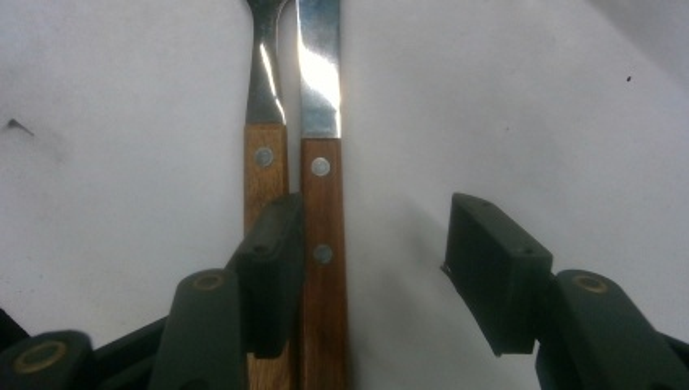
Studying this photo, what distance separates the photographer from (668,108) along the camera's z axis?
12.9 centimetres

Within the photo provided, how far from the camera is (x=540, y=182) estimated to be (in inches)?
4.98

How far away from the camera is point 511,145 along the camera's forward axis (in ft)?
0.416

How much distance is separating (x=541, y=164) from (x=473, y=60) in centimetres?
4.5

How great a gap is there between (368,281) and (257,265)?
0.215 ft

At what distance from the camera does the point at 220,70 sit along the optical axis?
124 mm

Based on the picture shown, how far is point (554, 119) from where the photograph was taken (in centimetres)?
12.8

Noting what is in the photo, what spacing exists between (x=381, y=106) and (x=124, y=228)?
9.9 centimetres

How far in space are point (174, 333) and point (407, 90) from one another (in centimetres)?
10.6

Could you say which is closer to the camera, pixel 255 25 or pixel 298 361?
pixel 298 361

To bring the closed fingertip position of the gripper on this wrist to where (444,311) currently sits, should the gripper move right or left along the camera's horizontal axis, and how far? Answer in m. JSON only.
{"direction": "right", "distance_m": 0.026}

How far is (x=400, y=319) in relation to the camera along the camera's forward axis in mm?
123

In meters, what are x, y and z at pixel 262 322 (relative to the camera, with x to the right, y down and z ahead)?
(-0.015, 0.024, 0.066)

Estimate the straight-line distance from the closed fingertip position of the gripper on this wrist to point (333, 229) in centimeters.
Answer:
1.8

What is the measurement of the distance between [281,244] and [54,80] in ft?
0.374

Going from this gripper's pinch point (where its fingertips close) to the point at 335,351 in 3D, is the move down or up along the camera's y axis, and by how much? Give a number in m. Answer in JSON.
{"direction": "down", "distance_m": 0.037}

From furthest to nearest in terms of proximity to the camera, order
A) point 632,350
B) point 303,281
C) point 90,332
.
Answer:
point 90,332 → point 303,281 → point 632,350

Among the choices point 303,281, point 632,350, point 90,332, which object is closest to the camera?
point 632,350

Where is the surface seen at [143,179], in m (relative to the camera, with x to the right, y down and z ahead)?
(-0.069, -0.005, 0.122)

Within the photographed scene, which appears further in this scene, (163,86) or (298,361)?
(163,86)

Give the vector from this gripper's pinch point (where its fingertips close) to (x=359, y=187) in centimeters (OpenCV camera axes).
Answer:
(-0.3, -0.9, 1.2)

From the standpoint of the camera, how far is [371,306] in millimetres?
122

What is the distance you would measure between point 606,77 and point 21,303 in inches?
8.70

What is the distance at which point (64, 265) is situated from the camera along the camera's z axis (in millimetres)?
120

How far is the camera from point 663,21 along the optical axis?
131 mm

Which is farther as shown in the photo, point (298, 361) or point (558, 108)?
point (558, 108)

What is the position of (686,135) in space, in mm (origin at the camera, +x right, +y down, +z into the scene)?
(126, -22, 129)
